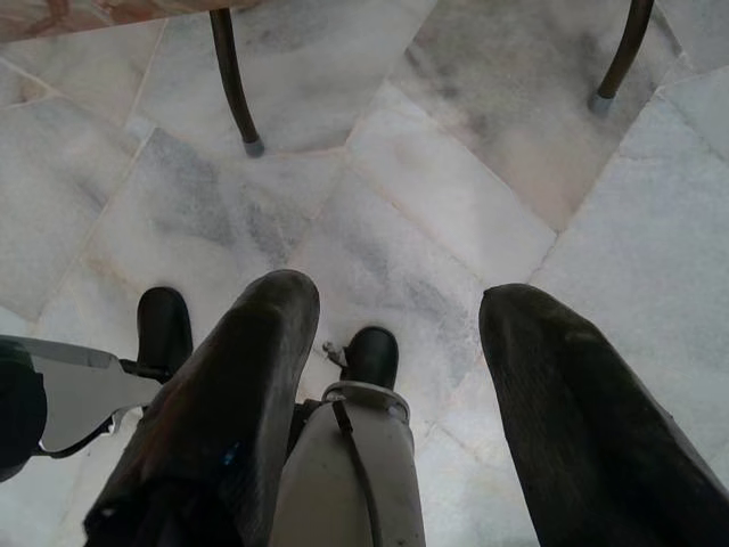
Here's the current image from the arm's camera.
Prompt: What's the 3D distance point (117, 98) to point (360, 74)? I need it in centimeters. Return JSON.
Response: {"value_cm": 35.4}

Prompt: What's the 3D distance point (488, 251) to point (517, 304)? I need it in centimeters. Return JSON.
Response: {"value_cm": 55.7}

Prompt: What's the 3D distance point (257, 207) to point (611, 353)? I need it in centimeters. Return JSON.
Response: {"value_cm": 61.4}

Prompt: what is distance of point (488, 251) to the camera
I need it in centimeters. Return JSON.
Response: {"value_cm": 62.5}

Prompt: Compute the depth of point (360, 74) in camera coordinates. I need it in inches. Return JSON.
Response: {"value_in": 25.2}

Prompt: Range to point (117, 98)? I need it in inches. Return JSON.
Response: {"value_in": 26.0}

